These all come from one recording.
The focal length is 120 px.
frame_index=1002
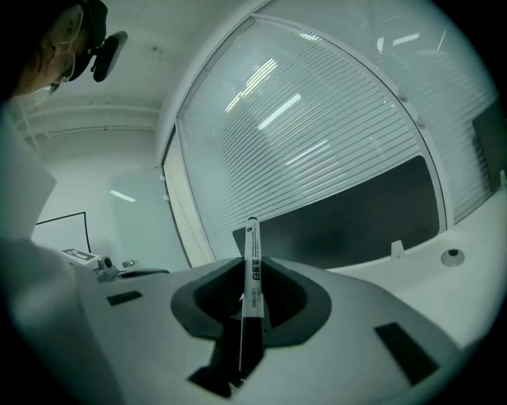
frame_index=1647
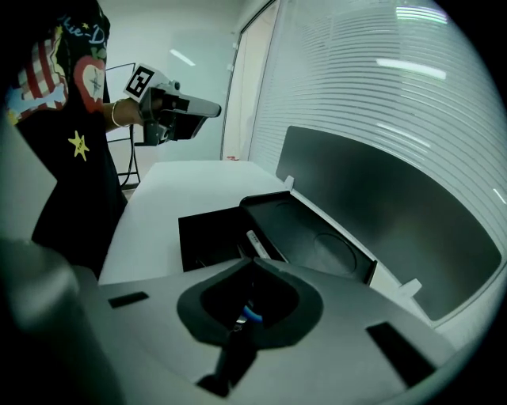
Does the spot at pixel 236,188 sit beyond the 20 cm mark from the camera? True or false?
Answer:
True.
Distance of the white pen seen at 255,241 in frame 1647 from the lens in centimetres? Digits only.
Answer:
18.8
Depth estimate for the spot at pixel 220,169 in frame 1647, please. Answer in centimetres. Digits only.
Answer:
58.6
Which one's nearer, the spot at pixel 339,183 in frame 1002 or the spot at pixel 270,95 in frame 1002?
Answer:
spot at pixel 339,183 in frame 1002
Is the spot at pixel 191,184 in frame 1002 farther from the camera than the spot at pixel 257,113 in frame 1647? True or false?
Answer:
True.
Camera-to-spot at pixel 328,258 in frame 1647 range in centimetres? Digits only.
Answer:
14.9
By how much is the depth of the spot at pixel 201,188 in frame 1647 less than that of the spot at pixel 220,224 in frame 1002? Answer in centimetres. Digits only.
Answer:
34.6
